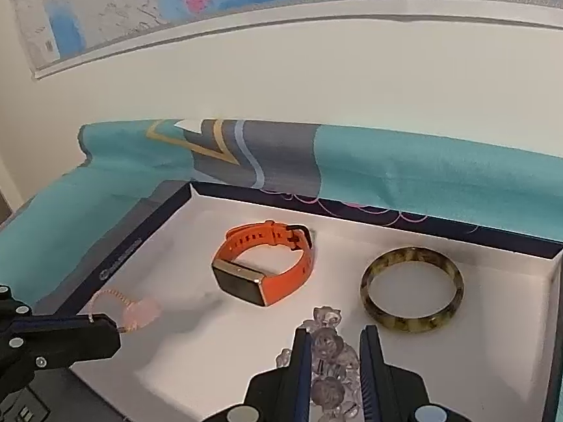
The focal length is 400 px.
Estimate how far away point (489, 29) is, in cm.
22.5
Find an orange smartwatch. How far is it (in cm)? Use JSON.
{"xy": [249, 285], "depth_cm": 23.6}
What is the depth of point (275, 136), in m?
0.352
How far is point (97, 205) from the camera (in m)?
0.396
